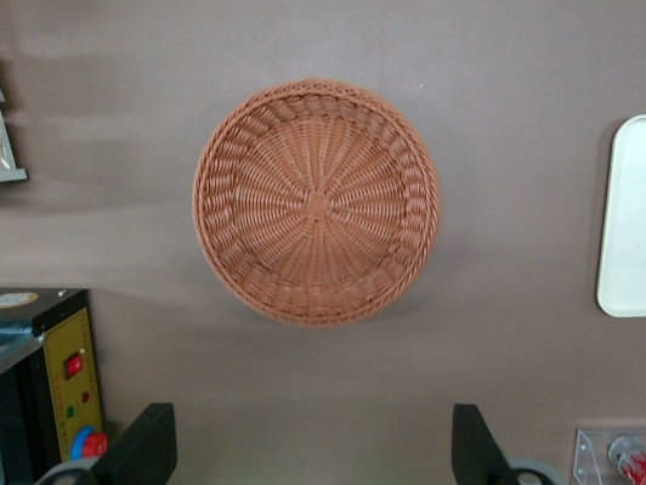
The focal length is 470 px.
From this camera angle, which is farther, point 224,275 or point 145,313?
point 145,313

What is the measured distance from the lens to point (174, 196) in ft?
2.047

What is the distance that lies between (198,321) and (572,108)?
1.847 ft

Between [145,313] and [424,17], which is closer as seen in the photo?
[424,17]

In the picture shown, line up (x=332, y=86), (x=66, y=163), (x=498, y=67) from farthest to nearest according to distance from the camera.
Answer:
(x=66, y=163)
(x=498, y=67)
(x=332, y=86)

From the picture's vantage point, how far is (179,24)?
583 mm

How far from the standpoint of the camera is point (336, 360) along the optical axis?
0.658 metres

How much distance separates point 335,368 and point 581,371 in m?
0.352

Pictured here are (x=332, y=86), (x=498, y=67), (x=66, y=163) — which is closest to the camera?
(x=332, y=86)

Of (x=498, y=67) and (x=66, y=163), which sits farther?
(x=66, y=163)

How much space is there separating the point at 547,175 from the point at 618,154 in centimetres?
9.3

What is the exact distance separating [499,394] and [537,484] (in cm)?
62.0

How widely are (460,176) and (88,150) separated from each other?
1.559 ft

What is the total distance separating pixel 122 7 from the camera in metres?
0.583

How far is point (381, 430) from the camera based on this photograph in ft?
2.221

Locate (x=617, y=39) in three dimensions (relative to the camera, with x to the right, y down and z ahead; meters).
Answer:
(0.358, -0.247, 0.557)

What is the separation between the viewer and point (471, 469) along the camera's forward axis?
4.65 inches

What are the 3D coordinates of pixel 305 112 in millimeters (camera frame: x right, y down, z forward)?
(-20, -155, 572)

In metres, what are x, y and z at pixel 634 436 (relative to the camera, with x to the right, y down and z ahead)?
(0.463, 0.289, 0.657)

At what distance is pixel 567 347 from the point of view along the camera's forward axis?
2.090 ft

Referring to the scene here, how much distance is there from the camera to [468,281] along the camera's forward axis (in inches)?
24.63

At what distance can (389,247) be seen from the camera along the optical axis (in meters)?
0.602

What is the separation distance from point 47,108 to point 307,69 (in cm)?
32.6
